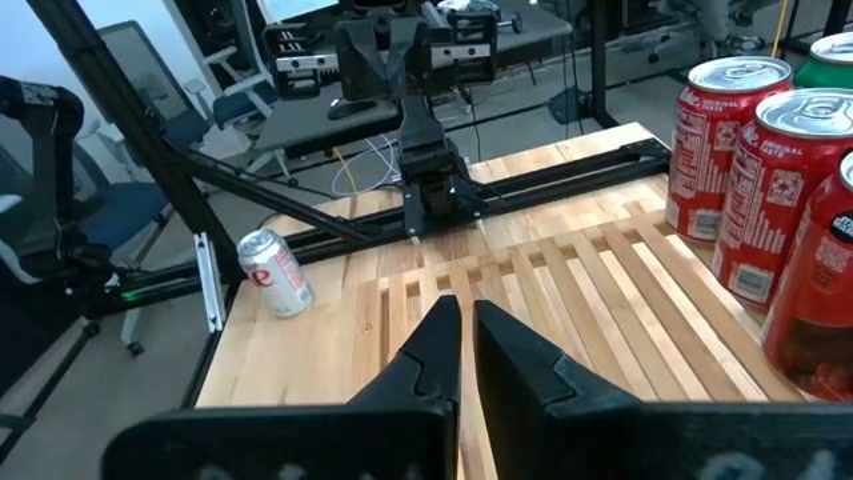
The silver can at (268, 260) — how long is it? In m, please.
0.132
As seen in the photo, which lies farther from the camera: the red can at (807, 339) or the silver can at (268, 260)?
silver can
is the silver can at (268, 260) thinner than 0.04 m across
Write 1 for yes and 0 for no.
0
